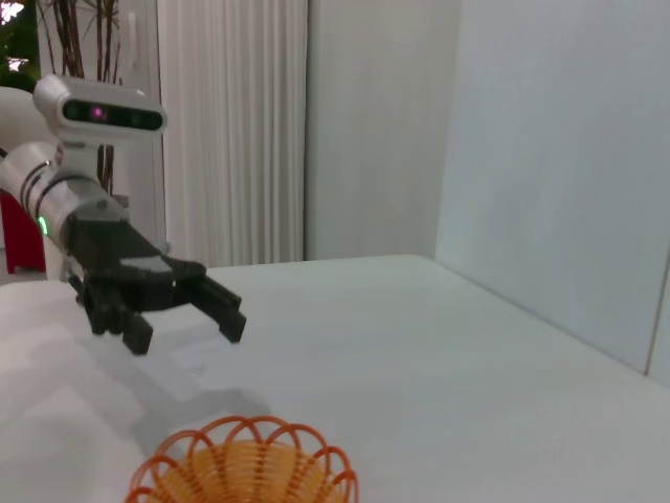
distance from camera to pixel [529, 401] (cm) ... 54.6
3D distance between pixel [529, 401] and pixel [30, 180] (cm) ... 44.5
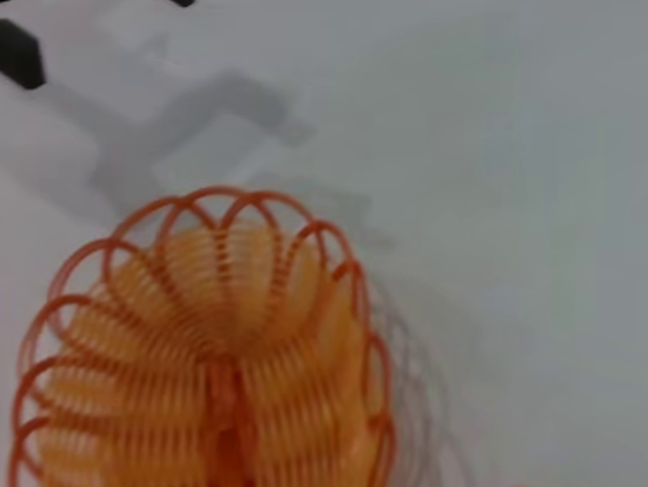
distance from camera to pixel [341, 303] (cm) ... 38.7
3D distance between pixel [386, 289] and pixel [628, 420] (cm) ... 11.1
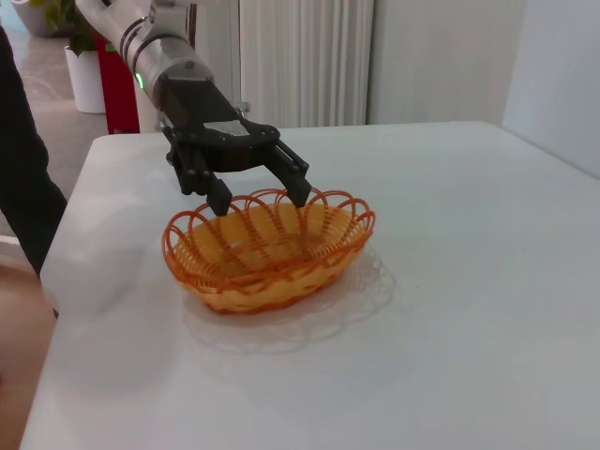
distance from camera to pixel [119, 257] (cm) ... 48.4
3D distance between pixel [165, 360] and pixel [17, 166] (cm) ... 111.5
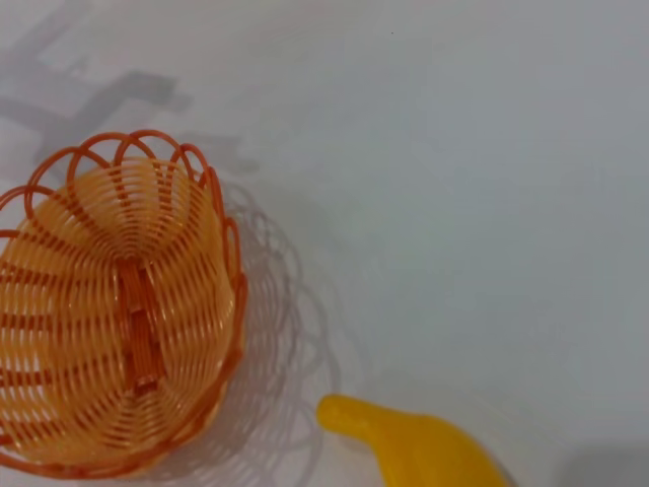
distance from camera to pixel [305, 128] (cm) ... 35.6
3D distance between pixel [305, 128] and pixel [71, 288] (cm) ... 15.3
